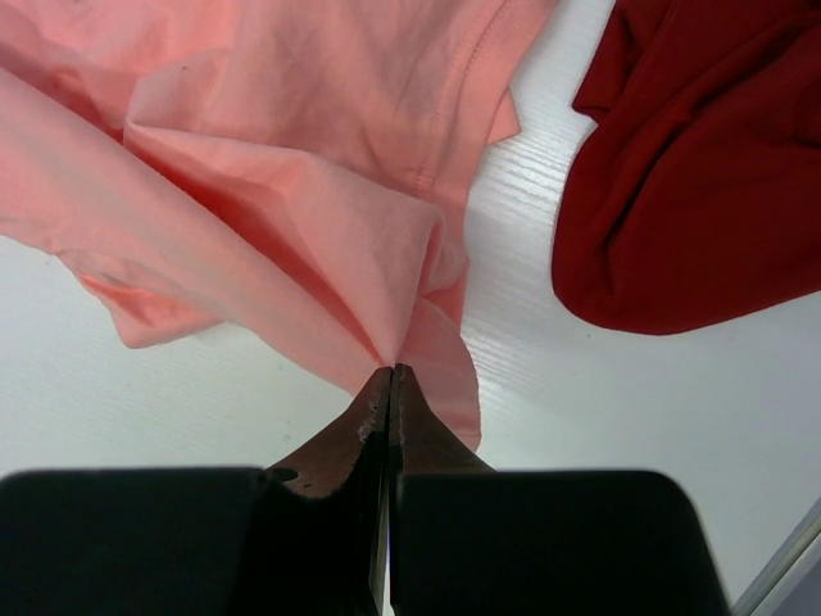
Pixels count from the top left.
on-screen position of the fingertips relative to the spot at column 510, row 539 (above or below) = above
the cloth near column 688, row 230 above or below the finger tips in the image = above
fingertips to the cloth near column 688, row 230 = 6.2 inches
